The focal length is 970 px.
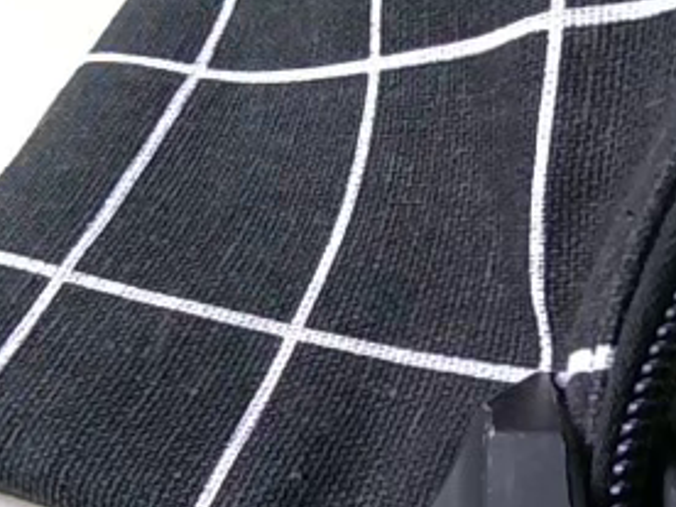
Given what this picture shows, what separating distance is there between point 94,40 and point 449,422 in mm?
93

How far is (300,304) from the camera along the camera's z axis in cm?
13.4

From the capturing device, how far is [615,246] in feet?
0.292

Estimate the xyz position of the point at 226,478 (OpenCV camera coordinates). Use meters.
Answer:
(-0.014, 0.028, 0.123)

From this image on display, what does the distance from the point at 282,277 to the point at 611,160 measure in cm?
5.1

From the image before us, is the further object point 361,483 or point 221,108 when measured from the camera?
point 221,108

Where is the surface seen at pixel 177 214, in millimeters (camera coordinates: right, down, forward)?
(-22, -5, 146)

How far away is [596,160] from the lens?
11.0 centimetres

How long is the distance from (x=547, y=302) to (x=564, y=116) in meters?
0.023

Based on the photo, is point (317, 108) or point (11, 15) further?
point (11, 15)

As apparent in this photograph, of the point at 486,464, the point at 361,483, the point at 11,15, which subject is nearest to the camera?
the point at 486,464

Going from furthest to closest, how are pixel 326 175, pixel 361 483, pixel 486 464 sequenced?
pixel 326 175 → pixel 361 483 → pixel 486 464

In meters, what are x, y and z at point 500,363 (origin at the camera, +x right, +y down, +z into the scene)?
(0.019, 0.013, 0.112)

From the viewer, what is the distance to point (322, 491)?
0.391 ft

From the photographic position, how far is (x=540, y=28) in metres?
0.124

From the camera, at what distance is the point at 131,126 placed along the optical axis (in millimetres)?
155

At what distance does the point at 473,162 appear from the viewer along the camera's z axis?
12.7cm

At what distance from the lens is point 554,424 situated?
7.4 centimetres

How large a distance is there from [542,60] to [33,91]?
0.276 feet

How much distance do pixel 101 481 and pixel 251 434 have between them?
19 millimetres

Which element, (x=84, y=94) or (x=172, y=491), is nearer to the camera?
(x=172, y=491)

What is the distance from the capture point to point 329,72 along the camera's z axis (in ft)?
0.502
